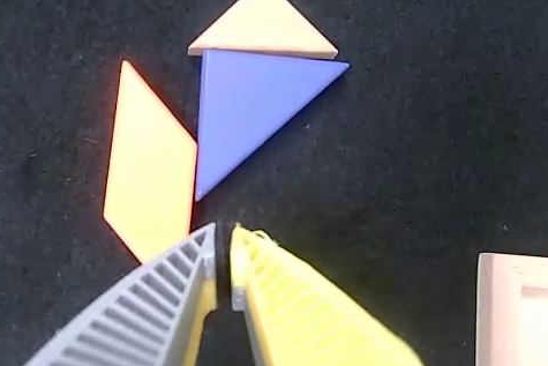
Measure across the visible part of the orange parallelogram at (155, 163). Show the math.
Physical size ≈ 2.6 cm
Edge pixels: (110, 159), (194, 167)
Apparent size = √((194 − 110)² + (167 − 159)²) = 84 px
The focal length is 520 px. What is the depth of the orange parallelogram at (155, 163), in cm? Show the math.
Depth = focal length × physical size ÷ apparent size = 520 × 2.6 ÷ 84 = 16.1 cm
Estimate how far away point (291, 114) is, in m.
0.166
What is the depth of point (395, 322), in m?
0.169
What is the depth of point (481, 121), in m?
0.182
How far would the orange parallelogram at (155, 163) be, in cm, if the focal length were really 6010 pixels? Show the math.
Depth = focal length × physical size ÷ apparent size = 6010 × 2.6 ÷ 84 = 186.0 cm
